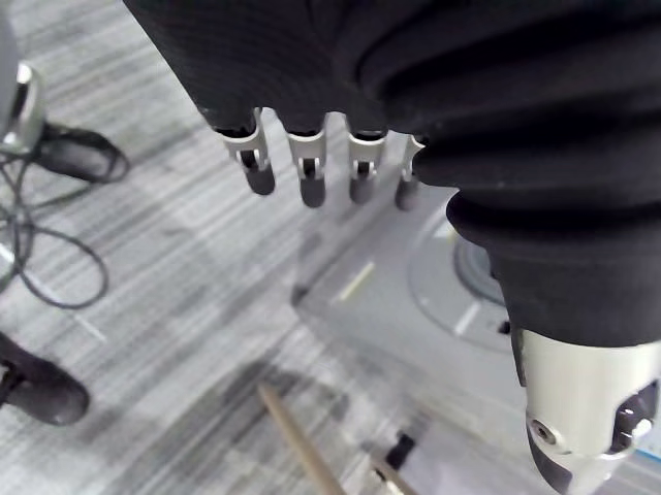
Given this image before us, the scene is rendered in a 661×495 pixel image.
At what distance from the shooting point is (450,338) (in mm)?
350

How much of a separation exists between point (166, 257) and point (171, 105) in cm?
25.5

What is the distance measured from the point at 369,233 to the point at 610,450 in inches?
24.40

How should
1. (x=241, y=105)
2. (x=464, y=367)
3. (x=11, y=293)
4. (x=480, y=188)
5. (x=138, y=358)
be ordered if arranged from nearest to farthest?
(x=480, y=188) < (x=241, y=105) < (x=464, y=367) < (x=11, y=293) < (x=138, y=358)

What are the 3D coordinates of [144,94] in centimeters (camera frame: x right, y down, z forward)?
(-31.4, -26.5, 50.2)

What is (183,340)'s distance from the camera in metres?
0.56

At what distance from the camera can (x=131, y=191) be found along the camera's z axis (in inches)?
19.87

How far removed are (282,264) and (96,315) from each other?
31.5 centimetres

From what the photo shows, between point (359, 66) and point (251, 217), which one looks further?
point (251, 217)

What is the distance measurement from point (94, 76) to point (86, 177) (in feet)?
0.50

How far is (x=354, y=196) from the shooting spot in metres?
0.17

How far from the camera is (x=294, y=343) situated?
0.67 meters

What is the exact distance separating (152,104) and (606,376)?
63.5cm

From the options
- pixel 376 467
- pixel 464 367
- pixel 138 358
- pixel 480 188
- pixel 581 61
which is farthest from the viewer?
pixel 376 467

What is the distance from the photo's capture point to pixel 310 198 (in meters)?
0.18

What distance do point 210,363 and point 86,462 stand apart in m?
0.23

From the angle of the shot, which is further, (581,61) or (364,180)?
(364,180)

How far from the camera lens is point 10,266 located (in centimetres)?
43.9

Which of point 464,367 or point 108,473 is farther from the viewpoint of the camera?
point 108,473

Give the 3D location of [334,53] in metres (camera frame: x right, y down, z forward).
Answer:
(-0.001, -0.041, 0.062)

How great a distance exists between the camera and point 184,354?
0.56 meters

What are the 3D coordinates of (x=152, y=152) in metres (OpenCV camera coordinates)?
(-0.308, -0.176, 0.515)

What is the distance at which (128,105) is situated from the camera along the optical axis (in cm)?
49.3
